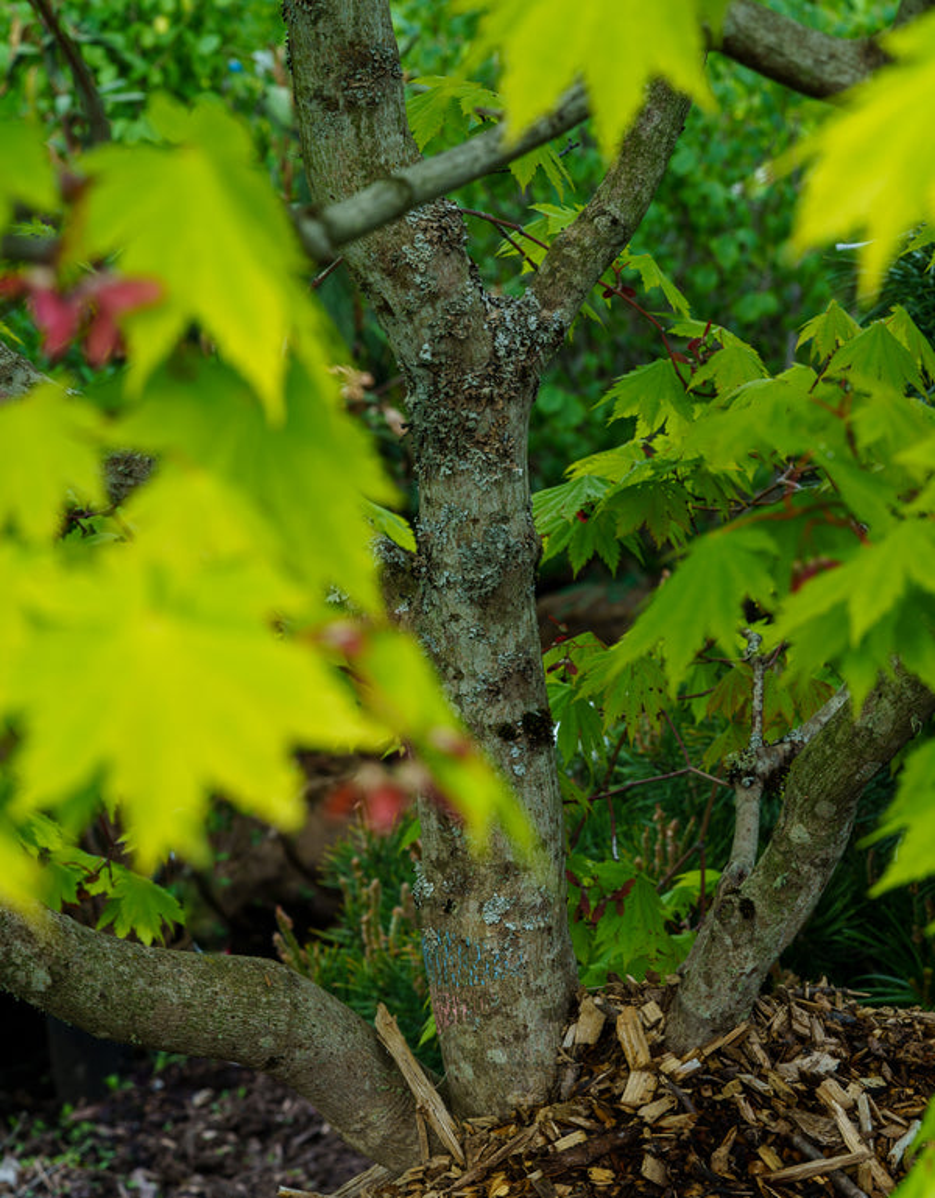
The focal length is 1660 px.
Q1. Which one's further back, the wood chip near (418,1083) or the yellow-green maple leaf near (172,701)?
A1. The wood chip.

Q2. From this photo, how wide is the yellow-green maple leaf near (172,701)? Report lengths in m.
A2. 0.098m.

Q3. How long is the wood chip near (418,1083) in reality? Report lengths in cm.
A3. 10.3cm.

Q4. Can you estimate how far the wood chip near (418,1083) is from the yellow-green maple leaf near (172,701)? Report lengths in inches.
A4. 23.0in.

